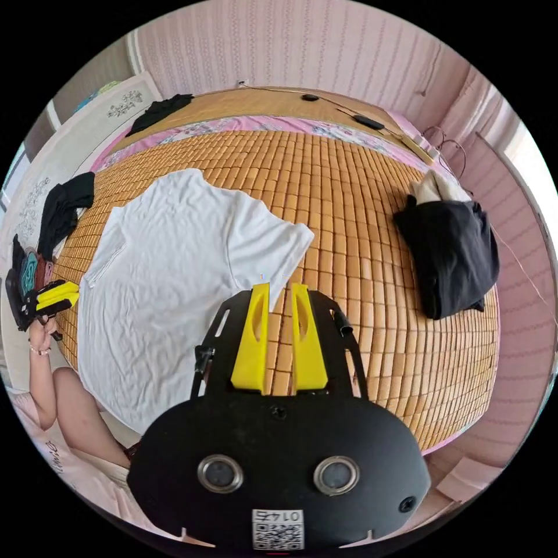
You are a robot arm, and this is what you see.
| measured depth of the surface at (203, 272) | 246 mm |
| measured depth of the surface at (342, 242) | 262 mm |
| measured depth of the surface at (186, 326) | 220 mm |
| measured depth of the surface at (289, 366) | 208 mm |
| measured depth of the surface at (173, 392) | 188 mm |
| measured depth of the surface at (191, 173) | 317 mm |
